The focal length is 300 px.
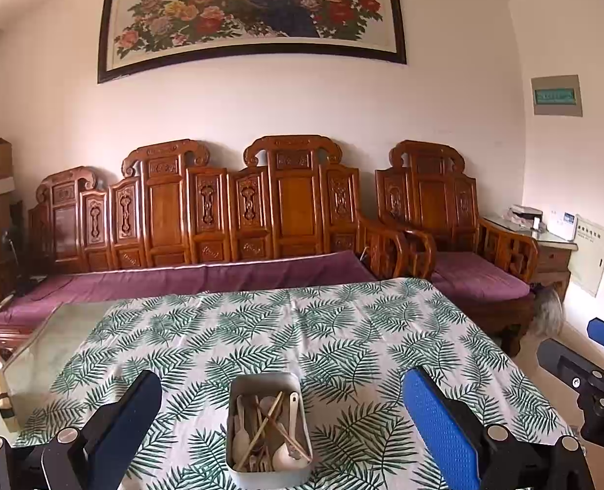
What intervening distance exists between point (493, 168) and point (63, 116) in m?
2.817

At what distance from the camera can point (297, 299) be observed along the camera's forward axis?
0.898 metres

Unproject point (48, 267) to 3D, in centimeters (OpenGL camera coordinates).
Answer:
(-159.9, -8.1, -140.8)

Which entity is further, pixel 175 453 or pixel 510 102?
pixel 510 102

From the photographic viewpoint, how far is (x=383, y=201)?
164.1cm

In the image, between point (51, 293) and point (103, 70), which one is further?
point (103, 70)

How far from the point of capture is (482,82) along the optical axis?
1.580 m

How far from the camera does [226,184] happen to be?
1541 mm

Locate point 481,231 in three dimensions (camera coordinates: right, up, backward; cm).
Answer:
(111.3, 11.7, -163.4)

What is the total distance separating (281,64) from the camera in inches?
57.38

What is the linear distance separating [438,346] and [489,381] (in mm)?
164

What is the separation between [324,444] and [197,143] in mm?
1515

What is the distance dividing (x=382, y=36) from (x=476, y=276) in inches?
56.54

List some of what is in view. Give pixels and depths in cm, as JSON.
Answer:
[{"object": "counter", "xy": [332, 325], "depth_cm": 75.5}, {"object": "leaf-print tablecloth", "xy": [381, 344], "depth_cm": 66.9}, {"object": "carved wooden sofa", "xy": [204, 218], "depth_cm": 153.5}, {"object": "metal tin", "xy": [267, 428], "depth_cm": 42.9}]

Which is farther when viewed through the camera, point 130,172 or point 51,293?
point 130,172

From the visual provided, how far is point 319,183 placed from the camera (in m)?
1.584

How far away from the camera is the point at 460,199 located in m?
1.673

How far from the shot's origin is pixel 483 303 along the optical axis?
3.695 ft
